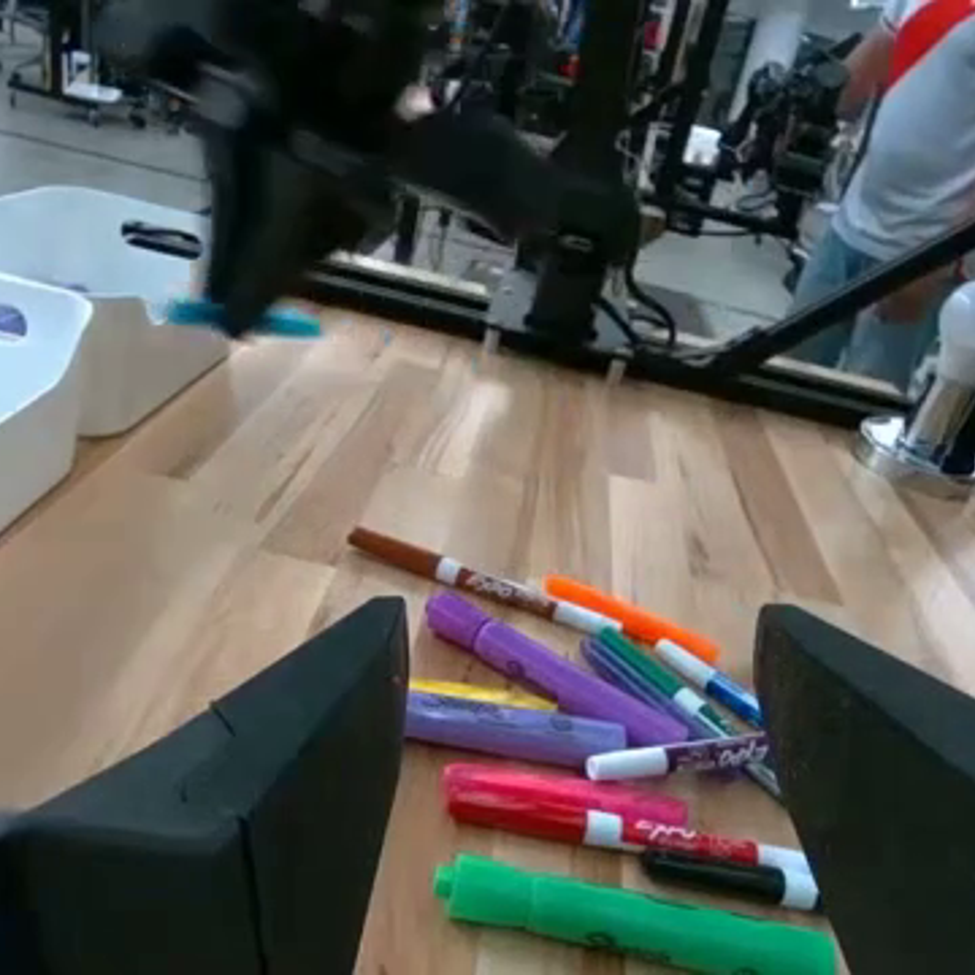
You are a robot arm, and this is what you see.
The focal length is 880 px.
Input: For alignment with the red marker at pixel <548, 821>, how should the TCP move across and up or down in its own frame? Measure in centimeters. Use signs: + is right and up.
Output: -0.1, -14.4
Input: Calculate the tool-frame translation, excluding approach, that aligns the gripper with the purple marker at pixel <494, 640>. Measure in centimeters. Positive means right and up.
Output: -2.2, -12.5
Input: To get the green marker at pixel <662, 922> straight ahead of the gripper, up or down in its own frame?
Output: down
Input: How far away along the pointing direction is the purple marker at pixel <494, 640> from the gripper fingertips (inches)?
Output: 8.8
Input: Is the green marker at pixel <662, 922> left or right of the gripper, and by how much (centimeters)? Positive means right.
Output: +3.1
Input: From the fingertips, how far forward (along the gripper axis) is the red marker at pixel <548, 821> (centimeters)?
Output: 13.8
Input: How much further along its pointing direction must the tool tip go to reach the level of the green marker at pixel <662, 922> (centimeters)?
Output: 10.1
